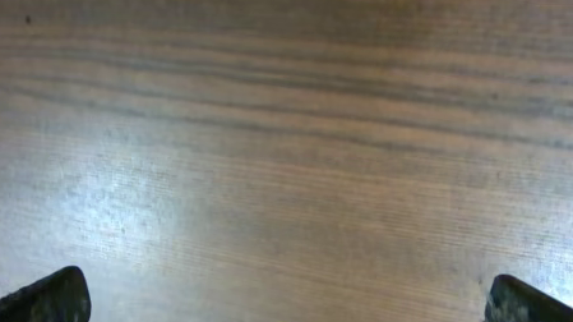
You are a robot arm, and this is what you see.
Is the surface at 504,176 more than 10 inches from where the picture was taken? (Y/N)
N
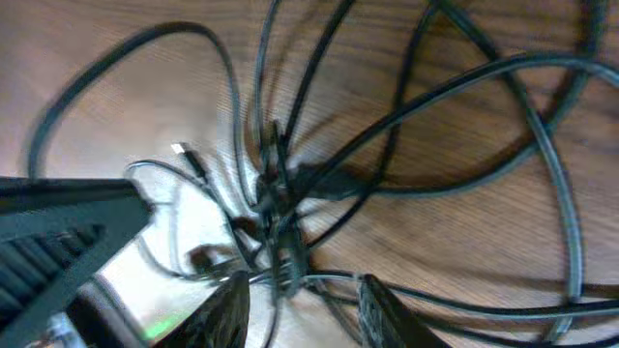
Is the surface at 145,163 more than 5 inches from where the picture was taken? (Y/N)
Y
